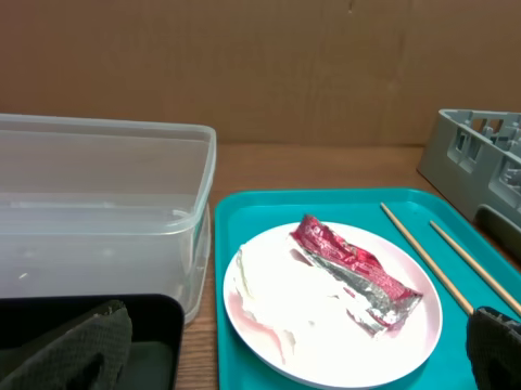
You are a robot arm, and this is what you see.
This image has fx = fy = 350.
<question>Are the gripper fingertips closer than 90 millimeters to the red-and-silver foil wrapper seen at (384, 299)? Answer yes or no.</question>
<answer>No</answer>
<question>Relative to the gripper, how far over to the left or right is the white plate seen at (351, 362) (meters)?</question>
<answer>0.038 meters to the right</answer>
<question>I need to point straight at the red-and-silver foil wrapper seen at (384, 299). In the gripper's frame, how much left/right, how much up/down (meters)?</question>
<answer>0.069 meters to the right / 0.130 meters down</answer>
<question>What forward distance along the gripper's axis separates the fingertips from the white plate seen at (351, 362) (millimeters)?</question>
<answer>Around 110 millimeters</answer>
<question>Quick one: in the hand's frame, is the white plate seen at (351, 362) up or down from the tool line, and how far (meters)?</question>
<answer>0.155 meters down</answer>
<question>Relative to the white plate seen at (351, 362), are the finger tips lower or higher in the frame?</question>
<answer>Higher</answer>
